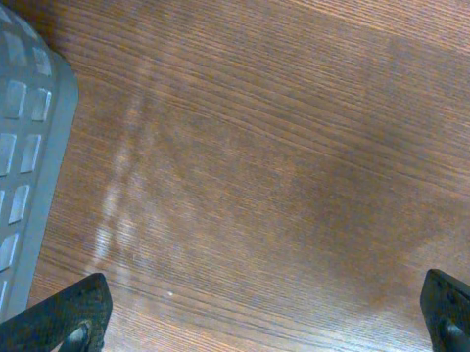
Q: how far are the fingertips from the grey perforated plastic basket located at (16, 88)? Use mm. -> approx 192 millimetres
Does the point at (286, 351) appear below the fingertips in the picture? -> yes
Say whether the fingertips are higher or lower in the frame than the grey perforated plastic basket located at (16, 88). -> lower
